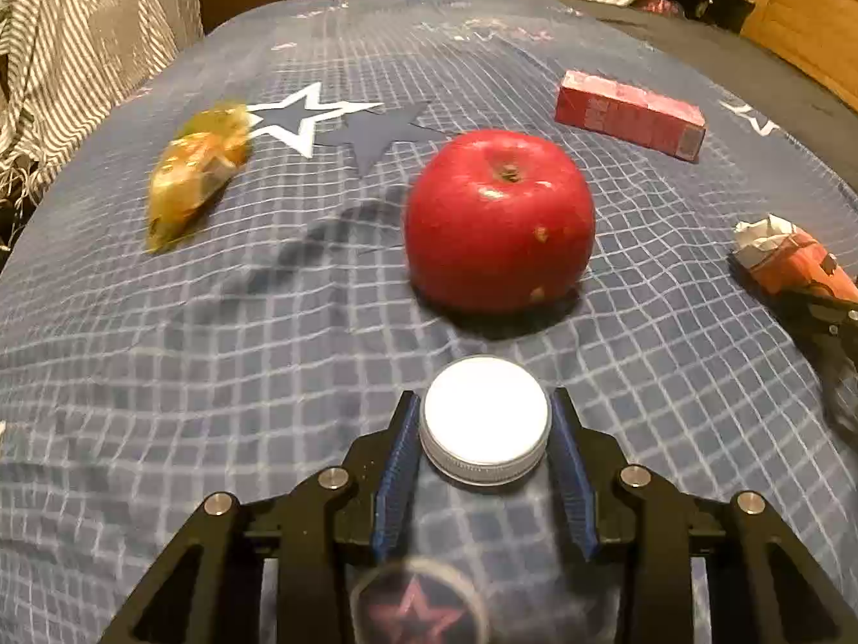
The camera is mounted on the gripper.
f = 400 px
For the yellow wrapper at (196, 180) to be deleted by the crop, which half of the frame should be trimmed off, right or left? left
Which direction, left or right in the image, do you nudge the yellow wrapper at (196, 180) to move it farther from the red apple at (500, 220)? left
